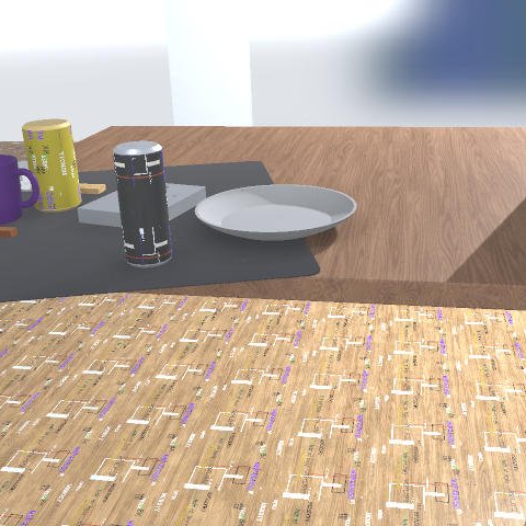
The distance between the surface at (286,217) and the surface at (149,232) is 0.219 metres.
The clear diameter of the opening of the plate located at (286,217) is 0.202 metres.
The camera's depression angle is 21 degrees.
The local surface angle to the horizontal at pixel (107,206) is 2 degrees.
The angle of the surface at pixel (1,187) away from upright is 3 degrees.
